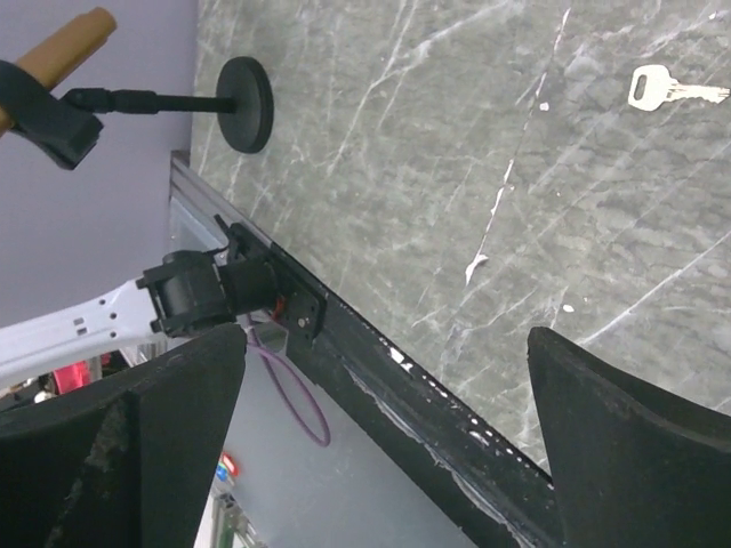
Operator: which is deeper the point at (447, 317) or the point at (713, 54)
Answer in JSON.
Robot: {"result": "point at (447, 317)"}
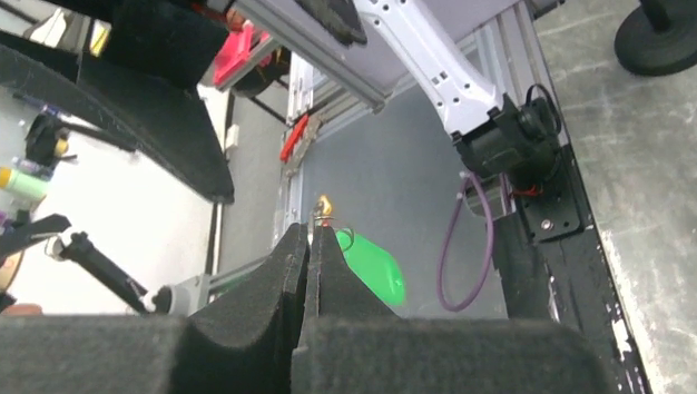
Operator: which is deeper the point at (526, 7) or the point at (507, 306)
Answer in JSON.
Robot: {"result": "point at (526, 7)"}
